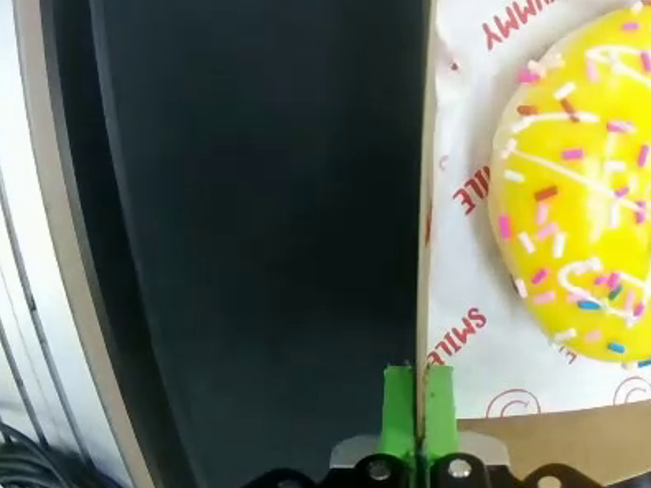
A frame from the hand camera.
- how far behind the spot at pixel (508, 0), depth-wise, is the spot at pixel (312, 304) (cm)? Return JSON.
- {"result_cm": 8.5}
- Guess how far the spot at pixel (71, 371) is from the lens. Measure in cm. Return JSON.
- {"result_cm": 36.7}
- What is the distance between the camera and the spot at pixel (333, 401) (cm)? Return JSON.
- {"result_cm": 22.5}
- Measure the straight-line distance from the spot at pixel (307, 467) to the spot at pixel (508, 0). Measure in cm. Return JSON.
- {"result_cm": 19.0}
